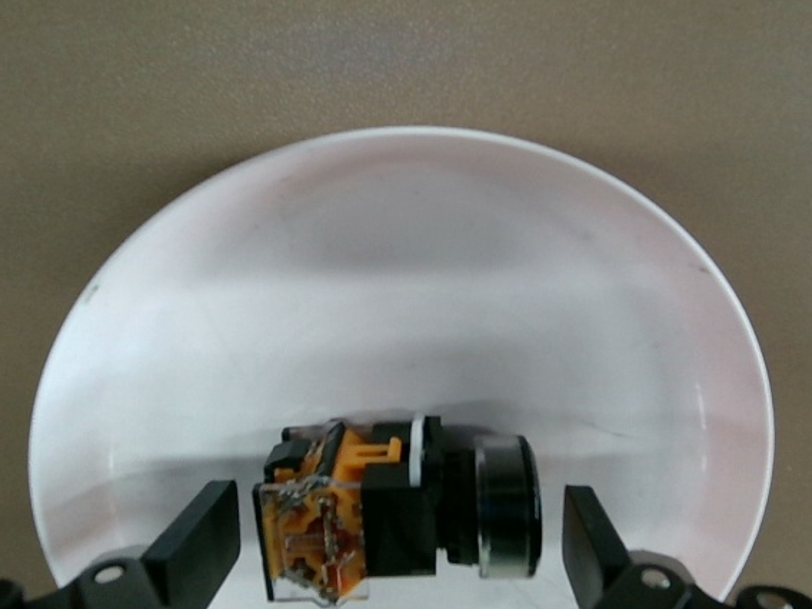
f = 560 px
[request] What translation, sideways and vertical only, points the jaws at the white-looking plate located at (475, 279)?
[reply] right 1.9 centimeters, then up 6.6 centimeters
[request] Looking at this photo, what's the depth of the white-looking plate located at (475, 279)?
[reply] 14.1 centimeters
